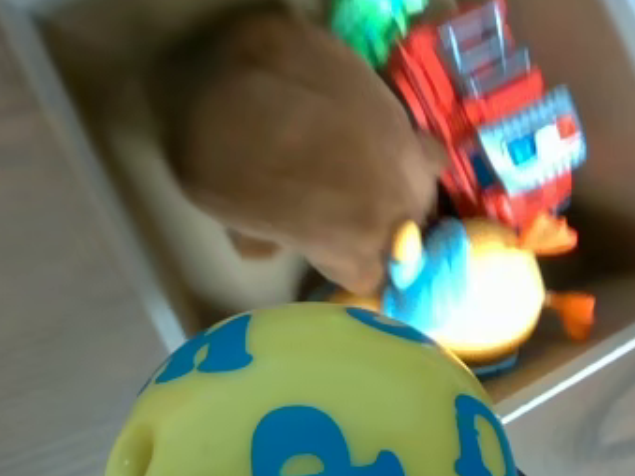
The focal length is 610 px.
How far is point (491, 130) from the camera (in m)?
0.217
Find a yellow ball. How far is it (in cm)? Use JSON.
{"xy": [311, 475], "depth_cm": 6.0}
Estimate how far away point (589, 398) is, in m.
0.297
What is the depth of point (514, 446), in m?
0.292
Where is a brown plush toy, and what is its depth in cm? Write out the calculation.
Position in the image: (304, 162)
Endpoints: (217, 220), (377, 75)
Apparent size = √((377 - 217)² + (220 - 75)²) = 216 px
True size ≈ 7.1 cm
Depth = focal length × true size / apparent size = 610 × 7.1 / 216 = 20.1 cm
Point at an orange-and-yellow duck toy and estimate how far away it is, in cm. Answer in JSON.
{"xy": [465, 293], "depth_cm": 20.5}
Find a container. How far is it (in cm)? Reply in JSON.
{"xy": [96, 6], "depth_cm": 20.8}
